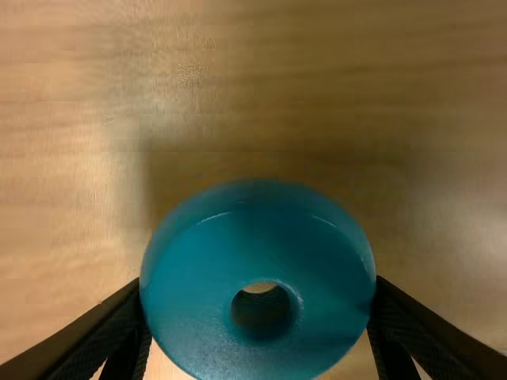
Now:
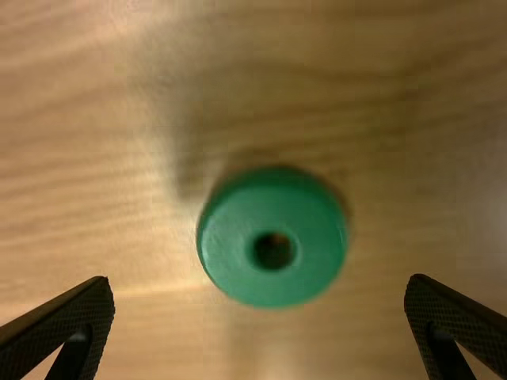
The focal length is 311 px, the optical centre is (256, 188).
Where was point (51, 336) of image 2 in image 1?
on the gripper
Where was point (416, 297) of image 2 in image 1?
on the gripper
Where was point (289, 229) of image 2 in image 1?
moved
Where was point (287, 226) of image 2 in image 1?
moved
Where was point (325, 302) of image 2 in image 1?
out of view
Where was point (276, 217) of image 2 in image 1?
moved
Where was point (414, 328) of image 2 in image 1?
on the gripper
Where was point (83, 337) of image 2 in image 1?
on the gripper
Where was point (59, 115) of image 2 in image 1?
out of view
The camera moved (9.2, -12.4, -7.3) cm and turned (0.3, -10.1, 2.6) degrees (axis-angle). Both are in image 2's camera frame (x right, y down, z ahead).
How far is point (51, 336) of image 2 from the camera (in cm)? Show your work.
Match in image 1: it moves with the camera, so can't triangulate
Estimated depth ≈ 6.0 cm
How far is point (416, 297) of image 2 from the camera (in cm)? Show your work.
Match in image 1: it moves with the camera, so can't triangulate
Estimated depth ≈ 7.8 cm
